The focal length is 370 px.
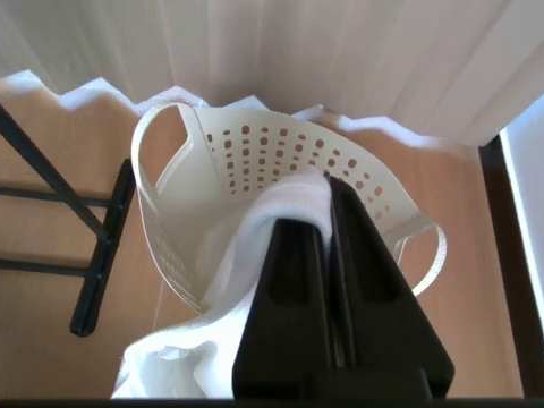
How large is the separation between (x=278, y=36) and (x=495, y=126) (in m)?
0.634

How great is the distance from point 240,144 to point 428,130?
0.608m

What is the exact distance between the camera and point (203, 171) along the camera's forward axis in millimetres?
711

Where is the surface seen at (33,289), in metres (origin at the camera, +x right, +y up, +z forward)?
(-0.497, -0.179, 0.789)

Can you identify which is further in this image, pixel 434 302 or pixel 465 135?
pixel 465 135

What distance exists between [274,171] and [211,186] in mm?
137

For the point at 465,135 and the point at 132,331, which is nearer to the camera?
the point at 132,331

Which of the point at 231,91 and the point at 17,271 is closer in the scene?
the point at 17,271

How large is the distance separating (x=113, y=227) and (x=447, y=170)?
0.895m

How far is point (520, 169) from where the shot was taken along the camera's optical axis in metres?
0.889

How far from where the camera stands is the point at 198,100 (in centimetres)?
102.6

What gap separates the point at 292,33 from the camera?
78.7cm

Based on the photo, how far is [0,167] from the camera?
0.898 meters

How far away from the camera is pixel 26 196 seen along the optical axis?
86.6 centimetres

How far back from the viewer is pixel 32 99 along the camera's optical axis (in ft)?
3.241

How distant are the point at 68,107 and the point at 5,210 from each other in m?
0.308

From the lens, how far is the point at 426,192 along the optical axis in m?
0.993

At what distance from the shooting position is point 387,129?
106.7 centimetres

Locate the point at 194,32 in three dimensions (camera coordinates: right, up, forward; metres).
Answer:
(-0.170, 0.381, 0.822)

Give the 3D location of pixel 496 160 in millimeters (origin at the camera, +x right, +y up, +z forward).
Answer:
(620, 120, 972)

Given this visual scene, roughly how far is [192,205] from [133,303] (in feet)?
0.836
